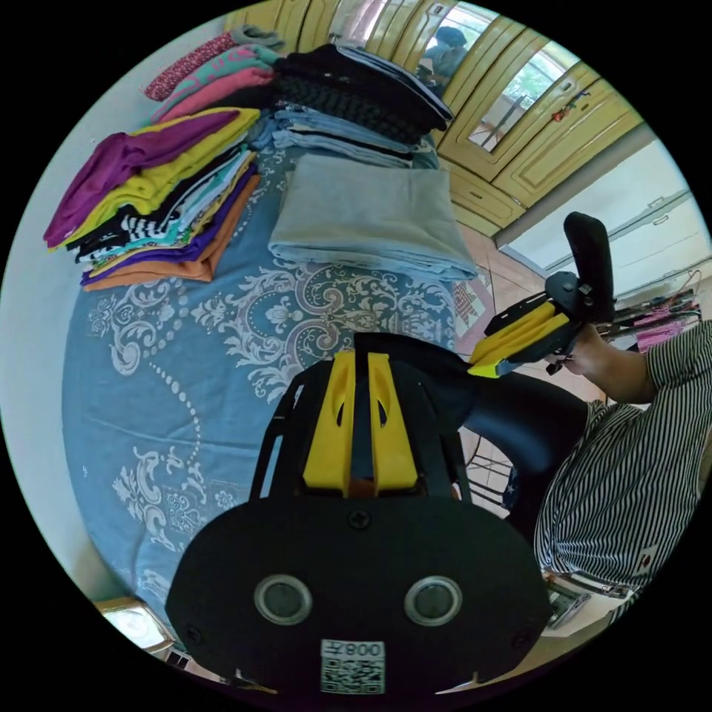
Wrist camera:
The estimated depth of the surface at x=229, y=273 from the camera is 605mm.
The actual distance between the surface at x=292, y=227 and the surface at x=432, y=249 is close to 471mm.
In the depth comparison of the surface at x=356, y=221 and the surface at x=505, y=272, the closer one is the surface at x=356, y=221.
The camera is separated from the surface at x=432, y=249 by 628mm.
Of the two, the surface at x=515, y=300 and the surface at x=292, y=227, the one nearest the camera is the surface at x=292, y=227.
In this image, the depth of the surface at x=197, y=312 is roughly 572mm.
